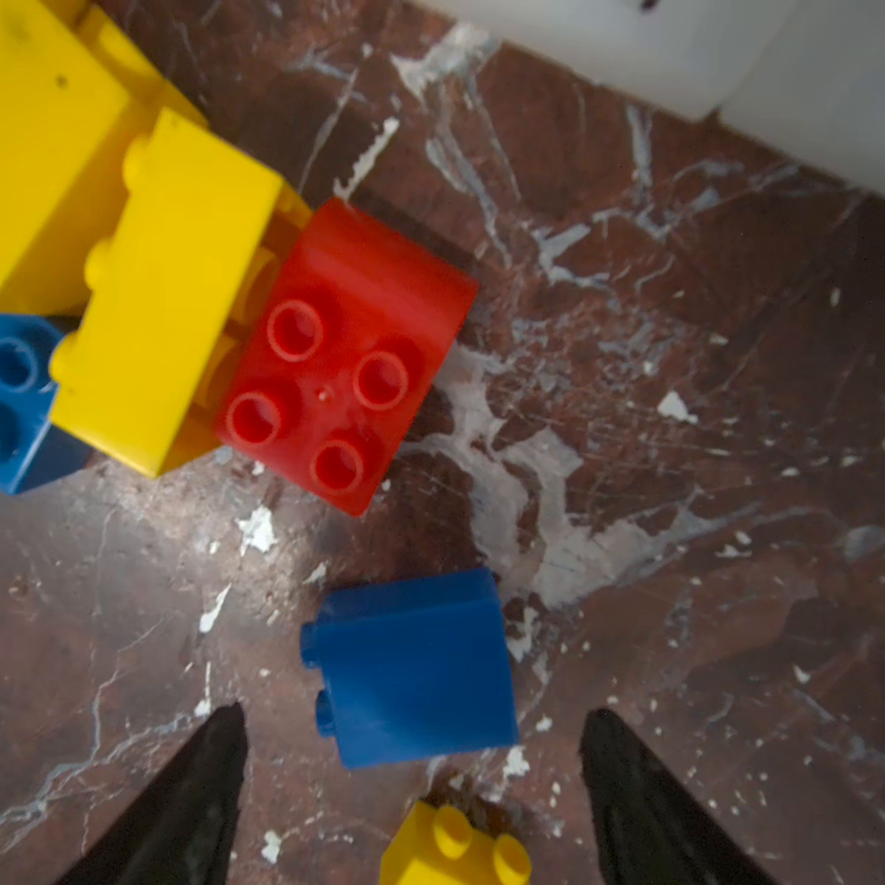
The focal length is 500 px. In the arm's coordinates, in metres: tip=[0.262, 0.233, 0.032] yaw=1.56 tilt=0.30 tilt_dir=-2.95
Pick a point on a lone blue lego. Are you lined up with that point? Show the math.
Lone blue lego: at (414, 666)
Spot straight below the gripper: (405, 700)
Gap right in the picture ~ 0.002 m
Gap up in the picture ~ 0.007 m
Picture right, in the arm's axes = (cos(yaw), sin(yaw)) = (cos(1.56), sin(1.56)) = (0.011, 1.000)
Picture up, in the arm's axes = (-sin(yaw), cos(yaw)) = (-1.000, 0.011)
Move = gap right * picture right + gap up * picture up = 0.002 * (0.011, 1.000) + 0.007 * (-1.000, 0.011) = (-0.007, 0.002) m
Goal = tip + move = (0.262, 0.233) + (-0.007, 0.002) = (0.255, 0.235) m
Distance to move = sqrt((-0.007)**2 + 0.002**2) = 0.007 m
Lined up (within 0.02 m)? 0.007 < 0.02, so yes
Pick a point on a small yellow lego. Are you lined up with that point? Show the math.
Small yellow lego: at (453, 847)
Spot straight below the gripper: (405, 700)
Gap right in the picture ~ 0.011 m
Gap up in the picture ~ -0.039 m
Picture right, in the arm's axes = (cos(yaw), sin(yaw)) = (cos(1.56), sin(1.56)) = (0.011, 1.000)
Picture up, in the arm's axes = (-sin(yaw), cos(yaw)) = (-1.000, 0.011)
Move = gap right * picture right + gap up * picture up = 0.011 * (0.011, 1.000) + (-0.039) * (-1.000, 0.011) = (0.039, 0.011) m
Goal = tip + move = (0.262, 0.233) + (0.039, 0.011) = (0.301, 0.244) m
Distance to move = sqrt(0.039**2 + 0.011**2) = 0.041 m
Lined up (within 0.02 m)? 0.041 >= 0.02, so no
